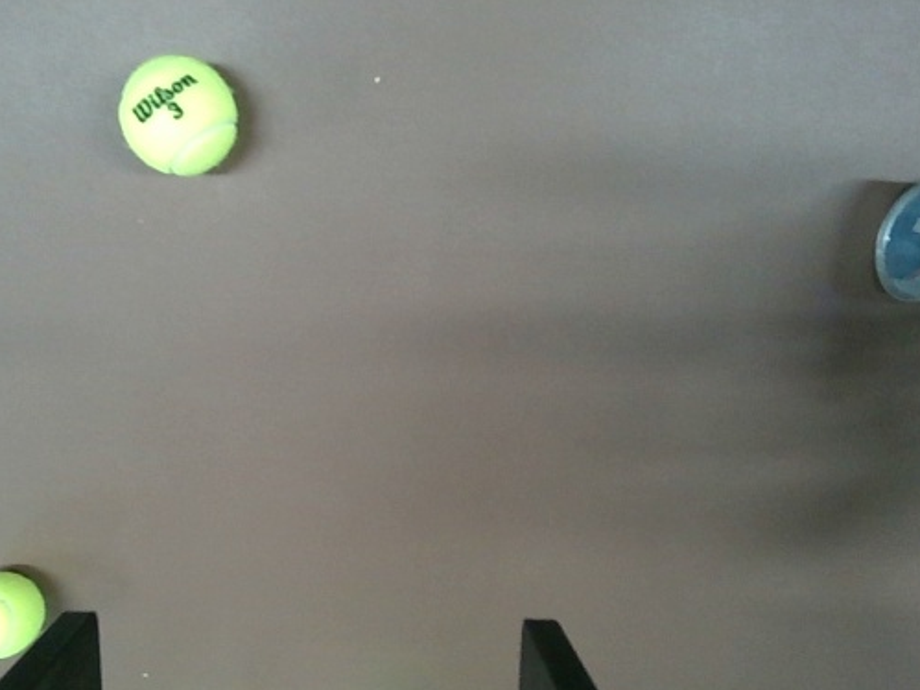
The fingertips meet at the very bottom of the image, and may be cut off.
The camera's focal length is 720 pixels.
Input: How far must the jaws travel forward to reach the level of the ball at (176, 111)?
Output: That'd be 25.0 centimeters.
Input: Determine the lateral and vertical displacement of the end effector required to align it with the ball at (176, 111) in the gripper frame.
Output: Shift 9.0 centimeters to the left and 19.5 centimeters up.
